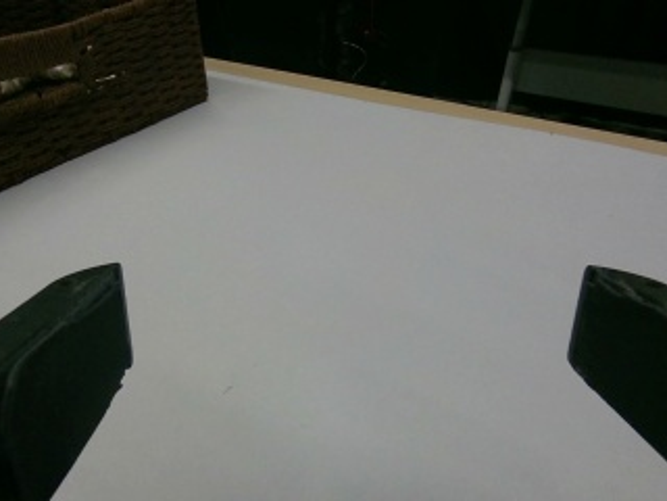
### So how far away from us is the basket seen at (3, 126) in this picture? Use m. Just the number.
0.352

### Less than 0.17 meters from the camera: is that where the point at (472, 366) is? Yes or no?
No

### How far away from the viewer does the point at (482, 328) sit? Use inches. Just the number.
10.2

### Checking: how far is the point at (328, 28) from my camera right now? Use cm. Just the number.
175.7

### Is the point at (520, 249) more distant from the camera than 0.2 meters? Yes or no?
Yes

